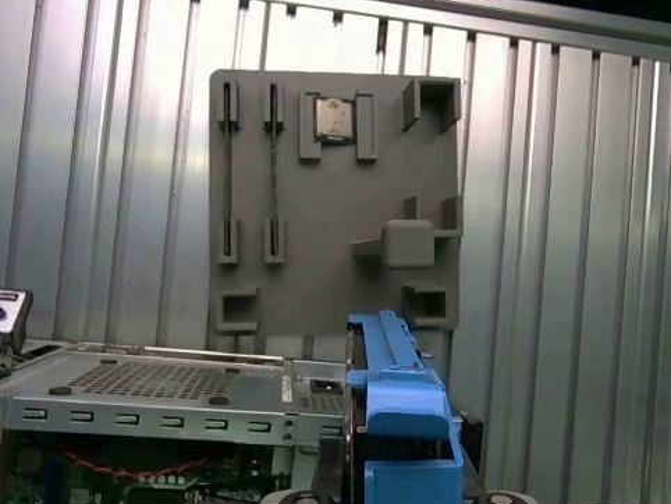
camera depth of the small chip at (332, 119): 448 millimetres
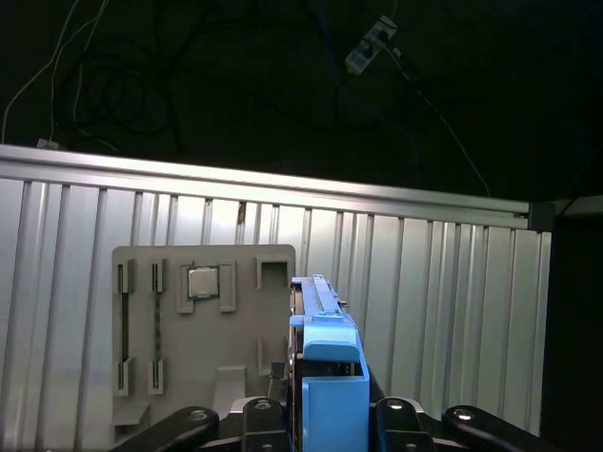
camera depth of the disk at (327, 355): 117 millimetres
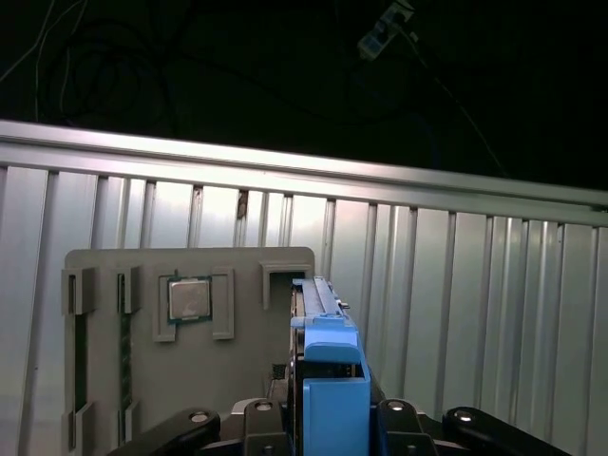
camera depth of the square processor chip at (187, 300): 308 millimetres
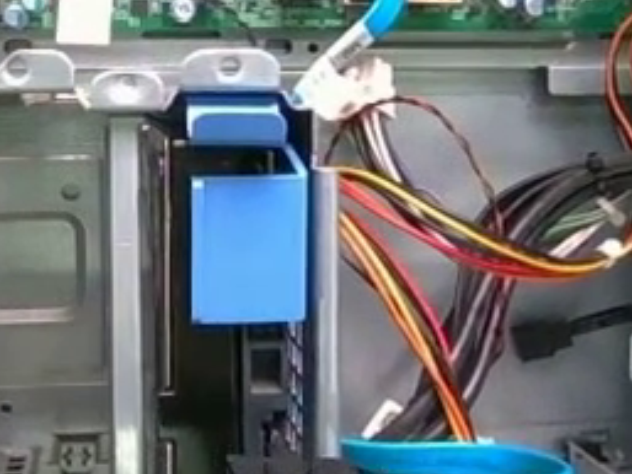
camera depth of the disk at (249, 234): 170 millimetres
